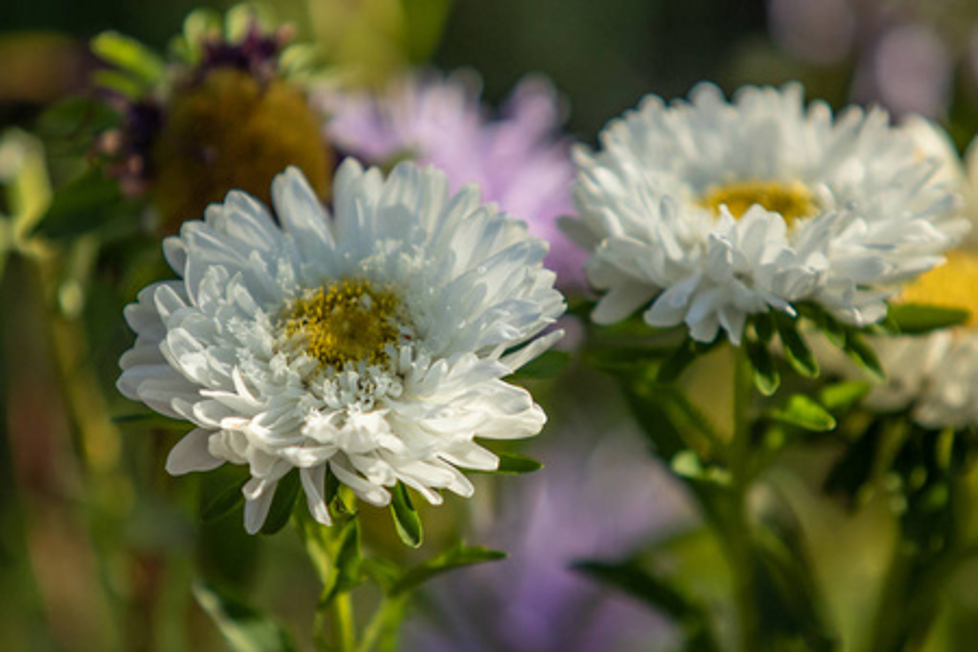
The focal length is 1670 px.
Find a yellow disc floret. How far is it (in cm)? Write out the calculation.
Position in the image: (346, 322)
Edge pixels: (283, 324), (405, 320)
Span in pixels = sqrt((405 - 283)**2 + (324 - 320)**2) = 122 px
Physical span ~ 1.8 cm
Distance from the camera = focal length * physical span / span in pixels = 1670 * 1.8 / 122 = 24.6 cm
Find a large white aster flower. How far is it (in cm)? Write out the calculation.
Position in the image: (346, 335)
Edge pixels: (124, 370), (559, 305)
Span in pixels = sqrt((559 - 124)**2 + (370 - 305)**2) = 440 px
Physical span ~ 6.3 cm
Distance from the camera = focal length * physical span / span in pixels = 1670 * 6.3 / 440 = 23.9 cm
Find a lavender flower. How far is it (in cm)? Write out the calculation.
Position in the image: (470, 146)
Edge pixels: (322, 92), (570, 192)
Span in pixels = sqrt((570 - 322)**2 + (192 - 92)**2) = 267 px
Physical span ~ 5.9 cm
Distance from the camera = focal length * physical span / span in pixels = 1670 * 5.9 / 267 = 36.9 cm
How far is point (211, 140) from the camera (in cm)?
28.7
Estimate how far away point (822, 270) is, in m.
0.24
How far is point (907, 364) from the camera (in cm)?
27.3
